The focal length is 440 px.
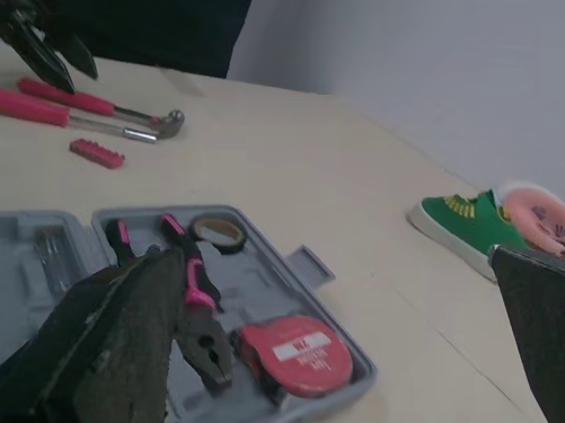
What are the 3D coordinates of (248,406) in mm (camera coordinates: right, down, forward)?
(-17, 98, 226)

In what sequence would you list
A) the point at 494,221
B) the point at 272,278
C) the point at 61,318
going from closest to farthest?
the point at 61,318 < the point at 272,278 < the point at 494,221

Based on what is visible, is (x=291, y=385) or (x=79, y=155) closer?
(x=291, y=385)

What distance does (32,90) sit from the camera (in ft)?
1.634

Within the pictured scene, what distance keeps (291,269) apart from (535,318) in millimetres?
246

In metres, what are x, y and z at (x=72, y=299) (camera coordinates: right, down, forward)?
(-0.031, 0.013, 0.069)

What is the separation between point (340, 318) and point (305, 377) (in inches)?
3.80

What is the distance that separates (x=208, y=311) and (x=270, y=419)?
0.076 m

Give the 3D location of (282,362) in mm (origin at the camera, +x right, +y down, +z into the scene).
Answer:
(0, 81, 240)

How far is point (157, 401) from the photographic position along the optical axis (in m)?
0.081

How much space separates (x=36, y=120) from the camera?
0.457 meters

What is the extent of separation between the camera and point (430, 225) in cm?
50.0

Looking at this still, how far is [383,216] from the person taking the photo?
20.40 inches

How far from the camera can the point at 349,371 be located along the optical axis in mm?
246

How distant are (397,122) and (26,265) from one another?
0.726 meters

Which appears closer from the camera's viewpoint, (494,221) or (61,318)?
(61,318)

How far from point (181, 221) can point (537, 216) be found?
0.470 meters

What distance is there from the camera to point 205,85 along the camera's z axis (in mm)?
784

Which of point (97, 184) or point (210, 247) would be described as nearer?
point (210, 247)

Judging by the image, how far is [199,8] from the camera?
87.8cm

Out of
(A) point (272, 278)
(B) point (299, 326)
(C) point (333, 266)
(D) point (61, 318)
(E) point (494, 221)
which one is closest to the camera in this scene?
(D) point (61, 318)

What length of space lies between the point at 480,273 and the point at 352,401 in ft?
0.921

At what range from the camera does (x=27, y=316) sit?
0.774 feet
